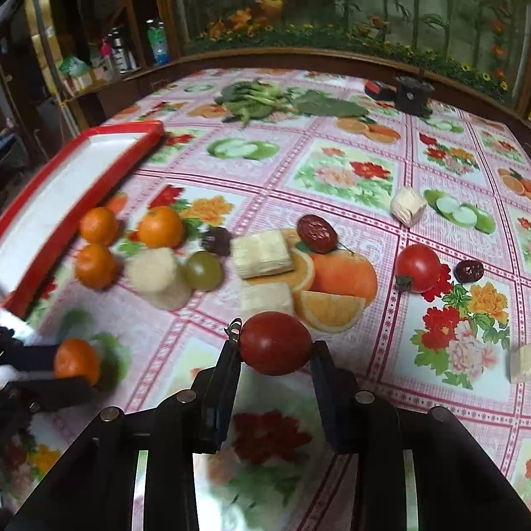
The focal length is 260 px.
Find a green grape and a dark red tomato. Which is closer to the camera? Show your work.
Green grape: at (203, 270), depth ≈ 15.7 cm
Dark red tomato: at (277, 344), depth ≈ 10.5 cm
Comparison: 10.5 < 15.7
Answer: dark red tomato
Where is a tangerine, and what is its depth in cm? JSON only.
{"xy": [76, 360], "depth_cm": 11.0}
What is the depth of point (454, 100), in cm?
71.8
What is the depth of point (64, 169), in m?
0.301
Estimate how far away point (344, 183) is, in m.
0.220
